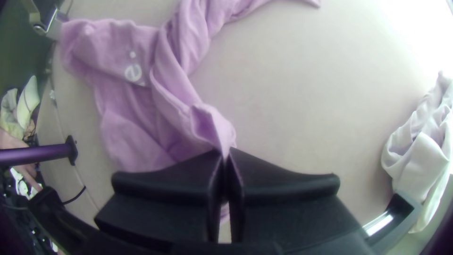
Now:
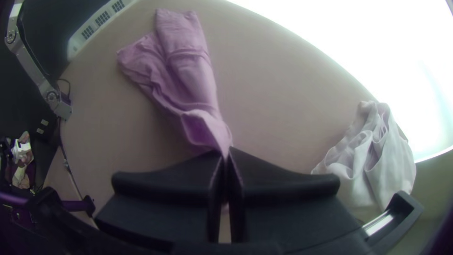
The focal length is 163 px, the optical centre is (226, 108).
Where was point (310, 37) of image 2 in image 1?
out of view
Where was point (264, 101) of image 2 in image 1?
[347, 20]
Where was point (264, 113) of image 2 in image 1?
[347, 34]
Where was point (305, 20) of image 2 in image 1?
out of view
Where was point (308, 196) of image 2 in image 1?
on the gripper
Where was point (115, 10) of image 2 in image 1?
out of view
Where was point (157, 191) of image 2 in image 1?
on the gripper
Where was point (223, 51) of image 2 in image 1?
out of view
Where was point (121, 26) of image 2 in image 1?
out of view
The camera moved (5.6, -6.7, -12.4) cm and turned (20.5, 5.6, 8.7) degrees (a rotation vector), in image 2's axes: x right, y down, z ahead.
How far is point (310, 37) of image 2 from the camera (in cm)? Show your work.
Same point in image 1: out of view, so can't triangulate
Depth by eye ≈ 39.7 cm
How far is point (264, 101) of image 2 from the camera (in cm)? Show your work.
Same point in image 1: (347, 20)
Lens distortion: too large to triangulate
Depth by eye ≈ 32.8 cm
